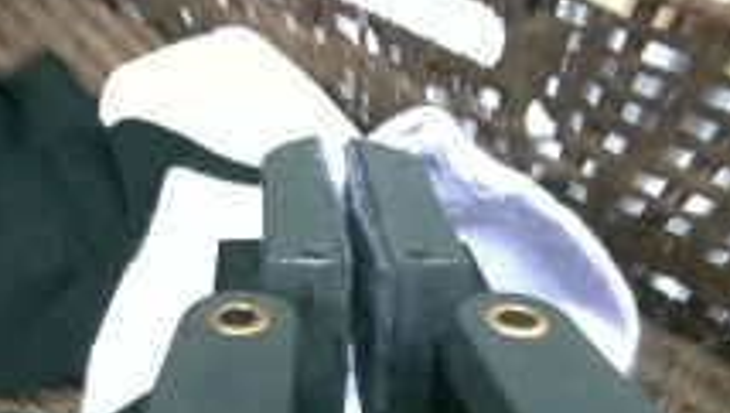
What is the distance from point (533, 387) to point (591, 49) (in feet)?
0.486

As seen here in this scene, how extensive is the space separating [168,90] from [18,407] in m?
0.114

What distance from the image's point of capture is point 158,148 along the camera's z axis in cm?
23.9

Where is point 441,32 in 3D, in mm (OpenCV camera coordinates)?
(22, -51, 217)

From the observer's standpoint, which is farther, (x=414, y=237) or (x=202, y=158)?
(x=202, y=158)

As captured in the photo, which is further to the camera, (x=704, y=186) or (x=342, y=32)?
(x=342, y=32)

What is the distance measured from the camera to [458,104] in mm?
232

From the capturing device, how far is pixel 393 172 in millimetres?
101

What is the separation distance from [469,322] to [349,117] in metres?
0.199

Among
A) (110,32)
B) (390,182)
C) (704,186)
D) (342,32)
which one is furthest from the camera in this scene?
(110,32)

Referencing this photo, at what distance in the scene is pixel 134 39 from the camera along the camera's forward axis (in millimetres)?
292

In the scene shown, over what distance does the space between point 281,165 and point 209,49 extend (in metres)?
0.166

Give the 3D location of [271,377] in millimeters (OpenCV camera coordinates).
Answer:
(-8, 14, 63)

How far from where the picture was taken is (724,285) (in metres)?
0.229

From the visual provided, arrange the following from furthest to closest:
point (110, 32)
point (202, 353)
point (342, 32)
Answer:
1. point (110, 32)
2. point (342, 32)
3. point (202, 353)

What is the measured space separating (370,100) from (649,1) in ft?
0.331

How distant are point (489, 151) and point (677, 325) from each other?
8.1cm

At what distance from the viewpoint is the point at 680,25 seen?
17.8 cm

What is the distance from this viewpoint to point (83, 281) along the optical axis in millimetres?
229

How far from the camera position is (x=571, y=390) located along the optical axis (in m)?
0.064

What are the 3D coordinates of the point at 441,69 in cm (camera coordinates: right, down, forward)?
(2.3, -4.2, 22.7)

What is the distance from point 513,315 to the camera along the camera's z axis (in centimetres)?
7.5

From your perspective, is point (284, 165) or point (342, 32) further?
point (342, 32)
